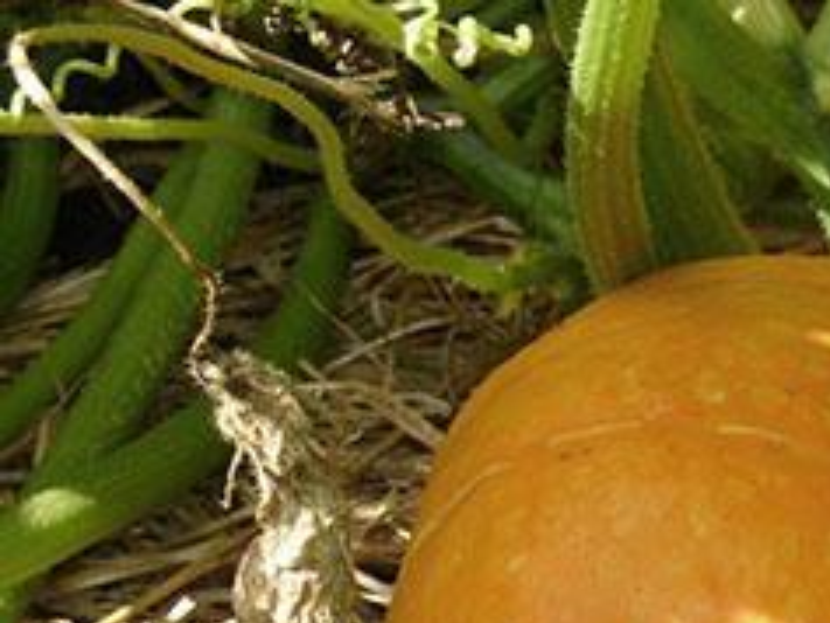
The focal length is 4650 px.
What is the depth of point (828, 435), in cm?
122.0
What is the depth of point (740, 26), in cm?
136.5
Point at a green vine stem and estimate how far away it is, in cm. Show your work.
Position in the image: (162, 302)
Endpoints: (50, 484), (264, 103)
Apparent size = √((264 − 50)² + (484 − 103)²) = 437 px
Physical size ≈ 13.3 cm
Distance = focal length × physical size ÷ apparent size = 4650 × 13.3 ÷ 437 = 141.5 cm
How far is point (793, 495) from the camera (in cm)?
120.4
